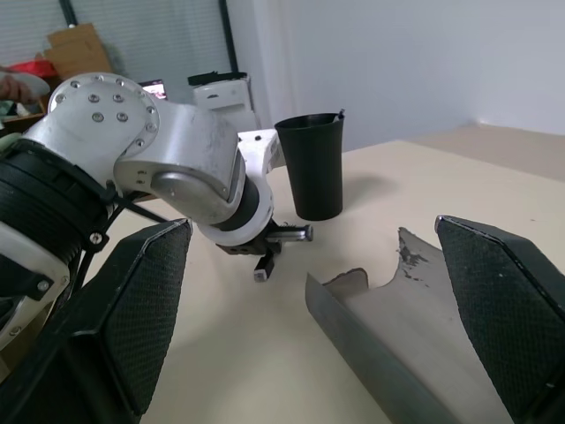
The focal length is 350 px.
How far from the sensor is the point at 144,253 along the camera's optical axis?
0.07 meters

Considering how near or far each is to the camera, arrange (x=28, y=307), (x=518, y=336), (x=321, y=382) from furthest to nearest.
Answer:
(x=321, y=382)
(x=28, y=307)
(x=518, y=336)

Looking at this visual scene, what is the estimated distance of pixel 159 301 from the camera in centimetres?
7.6

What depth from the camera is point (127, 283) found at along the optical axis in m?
0.06

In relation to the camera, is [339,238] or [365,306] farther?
[339,238]

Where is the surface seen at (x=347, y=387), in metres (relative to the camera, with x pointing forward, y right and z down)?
(0.212, 0.043, 0.108)

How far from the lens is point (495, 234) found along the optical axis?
7.7 cm

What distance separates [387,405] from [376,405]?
0.044 ft

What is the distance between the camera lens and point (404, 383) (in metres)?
0.17

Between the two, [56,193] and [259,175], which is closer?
[56,193]

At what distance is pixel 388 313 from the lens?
261 mm

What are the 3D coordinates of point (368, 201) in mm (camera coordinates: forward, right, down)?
(458, 119, -13)

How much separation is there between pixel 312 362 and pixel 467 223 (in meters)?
0.18

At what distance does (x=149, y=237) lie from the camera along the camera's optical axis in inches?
3.04

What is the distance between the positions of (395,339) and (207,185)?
6.46 inches

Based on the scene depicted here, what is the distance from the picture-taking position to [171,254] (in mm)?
85

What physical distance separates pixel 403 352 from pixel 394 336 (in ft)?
0.04

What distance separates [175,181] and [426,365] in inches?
7.48

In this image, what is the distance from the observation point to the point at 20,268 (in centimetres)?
15.5

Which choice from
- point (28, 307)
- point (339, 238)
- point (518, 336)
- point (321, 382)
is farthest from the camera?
point (339, 238)

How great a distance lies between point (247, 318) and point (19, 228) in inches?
6.91

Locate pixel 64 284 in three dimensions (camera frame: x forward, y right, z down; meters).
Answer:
(0.176, -0.108, 0.037)

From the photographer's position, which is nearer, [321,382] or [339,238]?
[321,382]
